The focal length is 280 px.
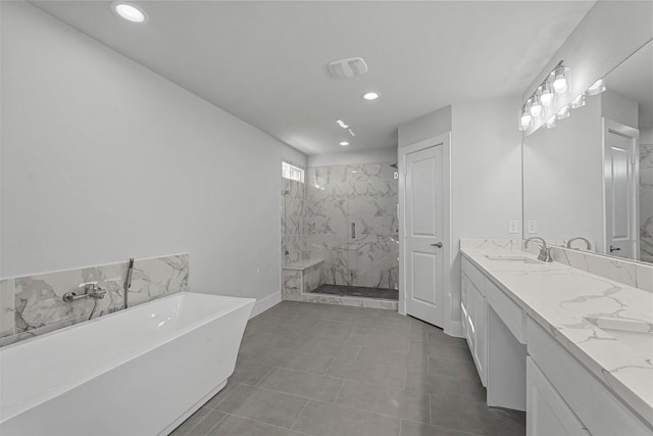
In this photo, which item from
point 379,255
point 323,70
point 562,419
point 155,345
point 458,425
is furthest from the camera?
point 379,255

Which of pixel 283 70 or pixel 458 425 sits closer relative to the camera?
pixel 458 425

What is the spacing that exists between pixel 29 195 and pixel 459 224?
11.4 feet

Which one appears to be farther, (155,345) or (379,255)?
(379,255)

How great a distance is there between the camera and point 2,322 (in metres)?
1.51

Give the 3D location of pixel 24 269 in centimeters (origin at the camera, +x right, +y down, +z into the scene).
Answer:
(-172, 29, 162)

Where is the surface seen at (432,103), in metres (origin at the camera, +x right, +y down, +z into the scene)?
(1.14, -1.24, 3.07)

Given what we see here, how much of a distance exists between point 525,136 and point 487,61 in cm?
100

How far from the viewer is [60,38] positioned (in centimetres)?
178

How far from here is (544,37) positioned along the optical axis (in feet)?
6.47

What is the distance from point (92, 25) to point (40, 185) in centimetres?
107

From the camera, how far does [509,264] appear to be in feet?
6.79

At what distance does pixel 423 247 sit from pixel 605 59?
231cm

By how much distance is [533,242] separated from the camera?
2.68 m

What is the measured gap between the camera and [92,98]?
6.39 feet

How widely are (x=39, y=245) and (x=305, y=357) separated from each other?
2.09 m

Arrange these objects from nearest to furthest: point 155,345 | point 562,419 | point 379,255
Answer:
1. point 562,419
2. point 155,345
3. point 379,255

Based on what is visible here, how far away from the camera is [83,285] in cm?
187

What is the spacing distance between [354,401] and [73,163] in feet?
8.06

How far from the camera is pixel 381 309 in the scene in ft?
13.1

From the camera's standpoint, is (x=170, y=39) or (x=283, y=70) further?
(x=283, y=70)

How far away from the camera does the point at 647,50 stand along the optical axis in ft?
4.24

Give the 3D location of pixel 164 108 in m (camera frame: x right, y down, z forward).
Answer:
(-1.43, -0.96, 2.51)
